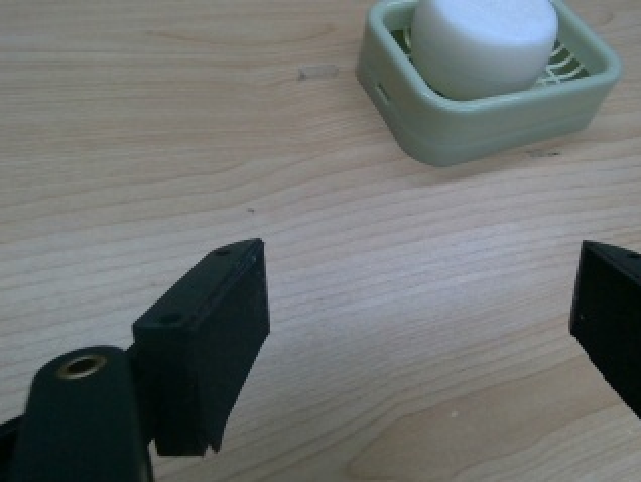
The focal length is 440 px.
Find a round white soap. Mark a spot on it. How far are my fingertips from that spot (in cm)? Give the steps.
Where the fingertips would meet: at (418, 267), depth ≈ 11.2 cm
Round white soap: at (484, 41), depth ≈ 18.3 cm
Forward = object depth - fingertip depth = 18.3 - 11.2 = 7.1 cm
Right of the fingertips ≈ 3.5 cm
Down from the fingertips ≈ -9.1 cm
Straight-line distance = √(forward² + right² + down²) = √(7.1² + 3.5² + (-9.1)²) = 12.1 cm
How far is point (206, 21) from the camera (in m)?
0.236
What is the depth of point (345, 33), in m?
0.251
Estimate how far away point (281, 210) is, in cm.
18.3
